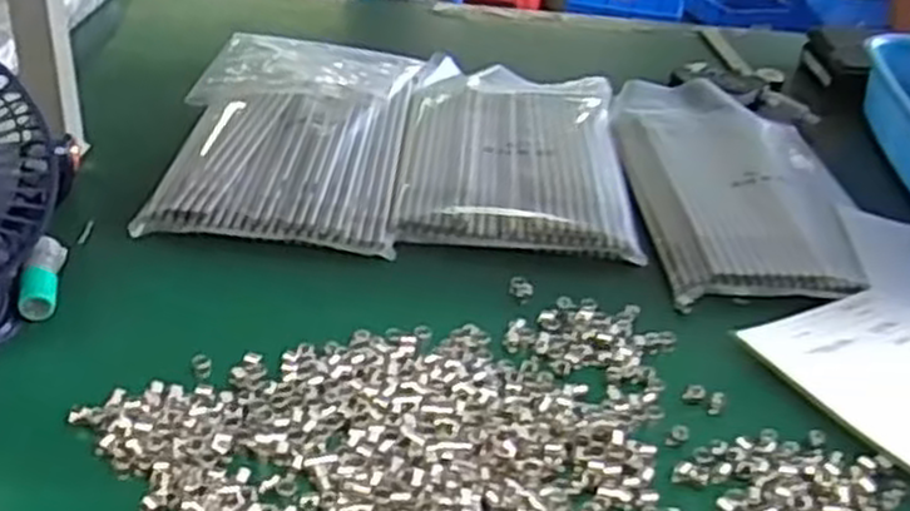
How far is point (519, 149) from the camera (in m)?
0.808
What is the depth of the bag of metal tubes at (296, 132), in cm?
80.9
